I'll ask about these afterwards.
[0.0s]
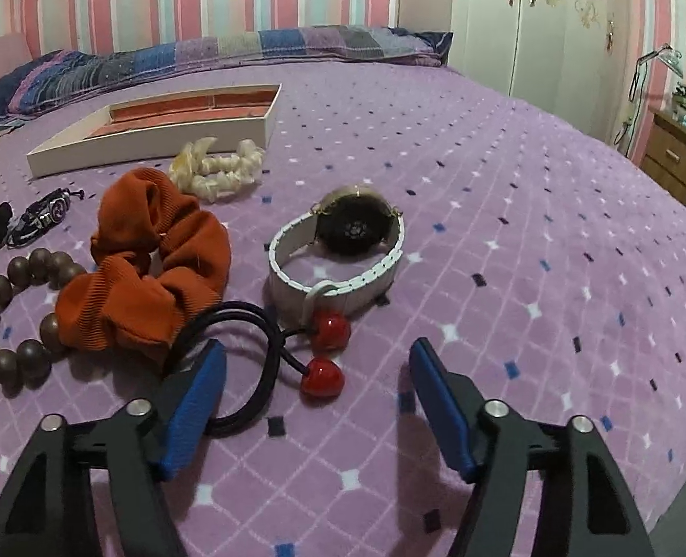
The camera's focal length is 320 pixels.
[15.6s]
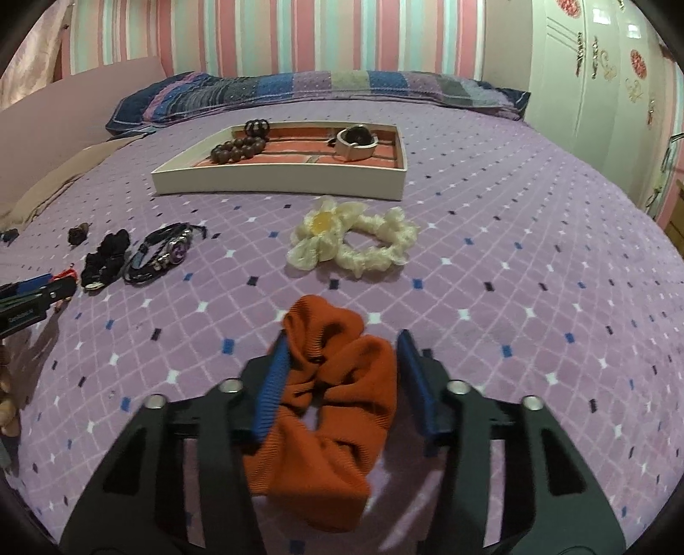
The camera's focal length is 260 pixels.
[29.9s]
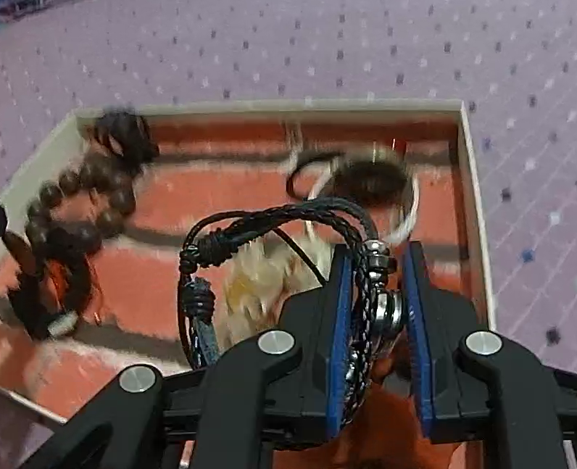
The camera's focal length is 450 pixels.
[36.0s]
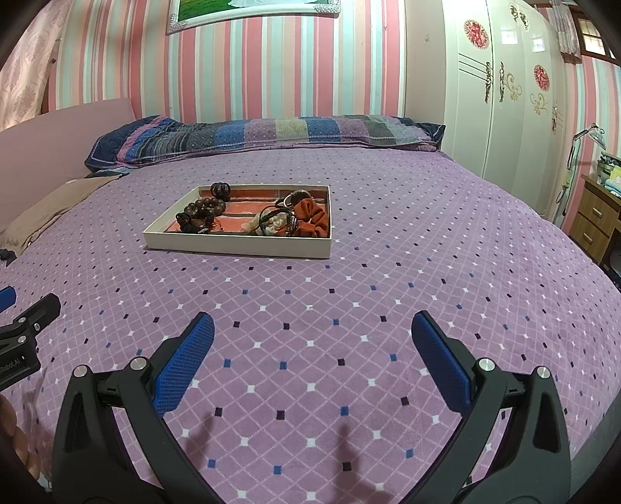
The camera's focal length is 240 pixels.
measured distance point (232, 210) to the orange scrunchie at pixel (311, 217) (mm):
201
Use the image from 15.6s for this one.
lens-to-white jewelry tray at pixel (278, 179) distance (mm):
265
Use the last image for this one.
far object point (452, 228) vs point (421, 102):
point (421, 102)
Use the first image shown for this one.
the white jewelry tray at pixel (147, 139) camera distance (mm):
274
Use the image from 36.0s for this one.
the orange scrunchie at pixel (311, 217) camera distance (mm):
406
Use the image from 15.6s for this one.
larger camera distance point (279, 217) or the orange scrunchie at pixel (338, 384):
point (279, 217)
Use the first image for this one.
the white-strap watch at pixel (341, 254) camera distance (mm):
178
